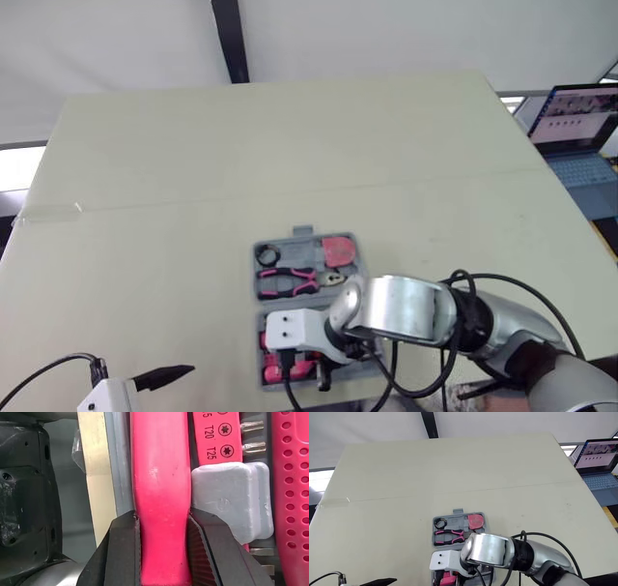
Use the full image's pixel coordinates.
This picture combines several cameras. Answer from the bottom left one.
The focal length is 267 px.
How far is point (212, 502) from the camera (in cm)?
10.3
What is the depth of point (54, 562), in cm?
28.4
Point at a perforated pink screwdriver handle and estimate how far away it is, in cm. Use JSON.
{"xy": [306, 465], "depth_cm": 9.3}
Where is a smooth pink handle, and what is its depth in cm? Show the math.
Location: (157, 431)
Opposite edges: (132, 465), (189, 463)
Span in the image = sqrt((189 - 132)^2 + (465 - 463)^2) = 57 px
Real span ≈ 2.0 cm
Depth = focal length * real span / span in the image = 267 * 2.0 / 57 = 9.4 cm
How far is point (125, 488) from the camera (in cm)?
11.0
